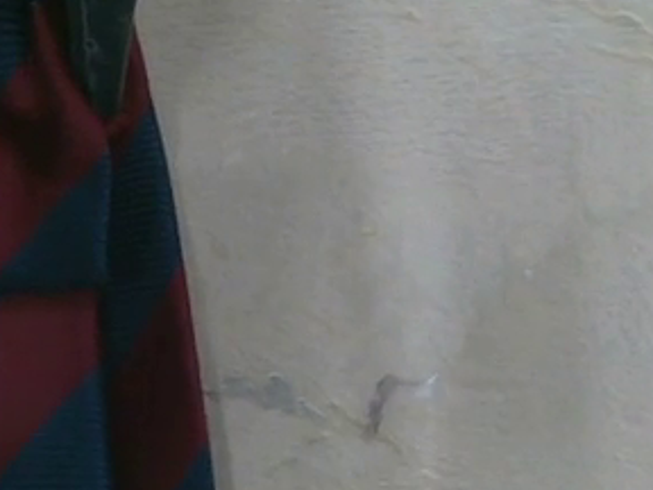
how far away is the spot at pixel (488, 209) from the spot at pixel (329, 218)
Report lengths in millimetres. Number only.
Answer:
30
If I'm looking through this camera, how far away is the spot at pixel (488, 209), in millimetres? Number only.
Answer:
188
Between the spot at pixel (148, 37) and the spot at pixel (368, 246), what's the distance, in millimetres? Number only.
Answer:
56
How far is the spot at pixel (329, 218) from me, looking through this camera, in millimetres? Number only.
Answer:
185
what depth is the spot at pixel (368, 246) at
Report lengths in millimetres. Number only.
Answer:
186
